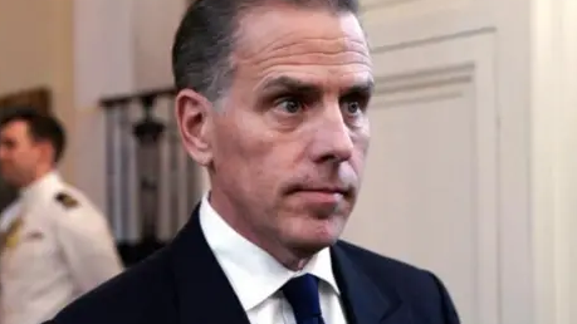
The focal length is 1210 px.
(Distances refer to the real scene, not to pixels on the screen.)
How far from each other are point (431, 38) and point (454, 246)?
0.39 metres

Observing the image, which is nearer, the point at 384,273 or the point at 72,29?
the point at 384,273

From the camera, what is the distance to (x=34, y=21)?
20.4 feet

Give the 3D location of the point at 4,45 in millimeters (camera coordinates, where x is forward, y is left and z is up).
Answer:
(6532, 1539, 630)

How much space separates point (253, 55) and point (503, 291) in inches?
40.7

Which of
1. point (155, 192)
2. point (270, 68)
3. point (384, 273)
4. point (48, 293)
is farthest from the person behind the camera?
point (155, 192)

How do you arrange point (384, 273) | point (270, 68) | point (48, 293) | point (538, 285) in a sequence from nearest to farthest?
1. point (270, 68)
2. point (384, 273)
3. point (538, 285)
4. point (48, 293)

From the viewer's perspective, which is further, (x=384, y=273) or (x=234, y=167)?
(x=384, y=273)

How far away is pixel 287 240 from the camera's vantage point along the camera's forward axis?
1249 mm

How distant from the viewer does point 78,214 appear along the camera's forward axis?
12.8ft

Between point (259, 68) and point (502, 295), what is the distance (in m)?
1.03

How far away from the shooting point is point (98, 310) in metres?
1.28

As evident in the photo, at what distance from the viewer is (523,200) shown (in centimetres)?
209

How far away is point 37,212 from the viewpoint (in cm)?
394

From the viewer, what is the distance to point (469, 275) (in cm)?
221

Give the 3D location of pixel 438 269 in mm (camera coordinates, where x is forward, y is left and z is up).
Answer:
(2280, -281, -202)

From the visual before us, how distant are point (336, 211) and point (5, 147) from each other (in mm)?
3038

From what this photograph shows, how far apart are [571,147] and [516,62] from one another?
0.57 ft

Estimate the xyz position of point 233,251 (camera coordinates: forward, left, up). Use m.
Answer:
(1.34, 0.06, -0.10)

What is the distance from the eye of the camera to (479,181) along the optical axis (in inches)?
85.9

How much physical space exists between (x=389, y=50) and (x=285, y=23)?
1.15 metres

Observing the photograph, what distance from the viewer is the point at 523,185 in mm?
2091

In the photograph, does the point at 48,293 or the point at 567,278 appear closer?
the point at 567,278
